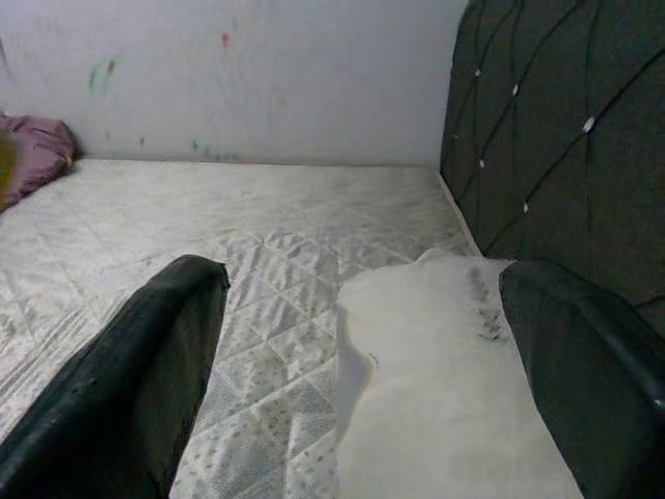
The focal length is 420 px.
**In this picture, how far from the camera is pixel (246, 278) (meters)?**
0.846 meters

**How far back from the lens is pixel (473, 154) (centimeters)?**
99.4 centimeters

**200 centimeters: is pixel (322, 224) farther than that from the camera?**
no

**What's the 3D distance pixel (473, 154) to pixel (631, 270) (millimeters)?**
599 millimeters

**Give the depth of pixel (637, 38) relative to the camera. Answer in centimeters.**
46.2 centimeters

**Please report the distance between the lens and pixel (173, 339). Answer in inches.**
2.8 inches

